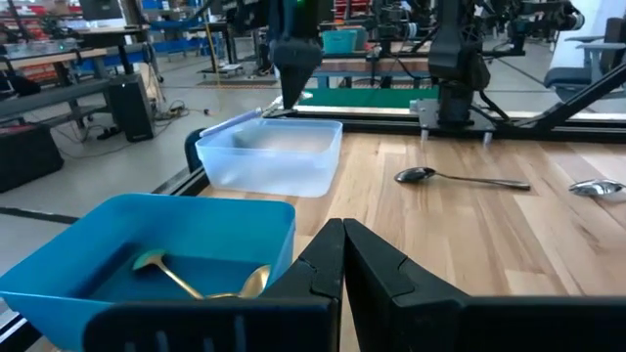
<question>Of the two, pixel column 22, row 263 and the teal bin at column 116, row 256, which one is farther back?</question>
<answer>The teal bin at column 116, row 256</answer>
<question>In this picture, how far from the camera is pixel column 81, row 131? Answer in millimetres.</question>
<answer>3382 millimetres</answer>
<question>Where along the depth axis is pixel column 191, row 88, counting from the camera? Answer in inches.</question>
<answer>191.6 inches</answer>
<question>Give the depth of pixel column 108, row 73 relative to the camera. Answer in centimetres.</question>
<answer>343.2 centimetres</answer>
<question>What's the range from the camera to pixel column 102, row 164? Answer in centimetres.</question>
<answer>265.7 centimetres</answer>
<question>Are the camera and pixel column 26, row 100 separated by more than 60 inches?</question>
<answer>Yep</answer>
